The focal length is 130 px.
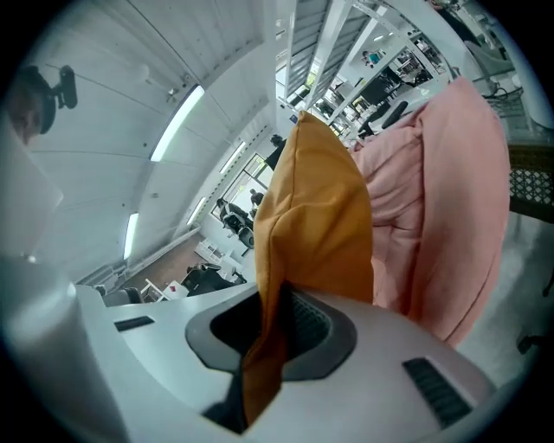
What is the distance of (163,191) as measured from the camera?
94.78 inches

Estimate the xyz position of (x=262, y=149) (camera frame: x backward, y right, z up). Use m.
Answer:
(-4.813, -0.573, 2.767)

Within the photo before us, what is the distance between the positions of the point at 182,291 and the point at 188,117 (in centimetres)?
388.5

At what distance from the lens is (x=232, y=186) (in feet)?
16.656

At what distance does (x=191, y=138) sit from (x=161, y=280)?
391.4 centimetres

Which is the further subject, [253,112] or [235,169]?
[235,169]

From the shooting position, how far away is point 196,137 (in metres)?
2.208

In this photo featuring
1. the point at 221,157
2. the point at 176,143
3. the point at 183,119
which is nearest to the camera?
the point at 183,119

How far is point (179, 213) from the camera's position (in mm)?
3647

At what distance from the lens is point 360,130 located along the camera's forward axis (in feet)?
3.316

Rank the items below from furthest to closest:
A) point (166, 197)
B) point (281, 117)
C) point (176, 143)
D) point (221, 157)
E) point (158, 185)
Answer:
point (281, 117) → point (221, 157) → point (166, 197) → point (158, 185) → point (176, 143)

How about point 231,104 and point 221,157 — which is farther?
point 221,157

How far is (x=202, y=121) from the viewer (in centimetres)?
201.1

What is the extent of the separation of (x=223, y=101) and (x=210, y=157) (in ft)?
5.203

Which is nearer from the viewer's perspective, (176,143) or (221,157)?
(176,143)

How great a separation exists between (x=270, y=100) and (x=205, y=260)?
596.3 cm

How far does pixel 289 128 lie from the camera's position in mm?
4717

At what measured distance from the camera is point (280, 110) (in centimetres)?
451.6

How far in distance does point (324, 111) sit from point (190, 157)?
4477mm

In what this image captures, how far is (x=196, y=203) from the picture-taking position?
4021 mm

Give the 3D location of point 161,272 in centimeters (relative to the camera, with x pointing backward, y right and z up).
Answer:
(-308.1, -356.1, -164.0)

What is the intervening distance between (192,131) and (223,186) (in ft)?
10.336

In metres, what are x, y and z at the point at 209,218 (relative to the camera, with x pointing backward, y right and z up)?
(-5.271, -2.937, 0.020)
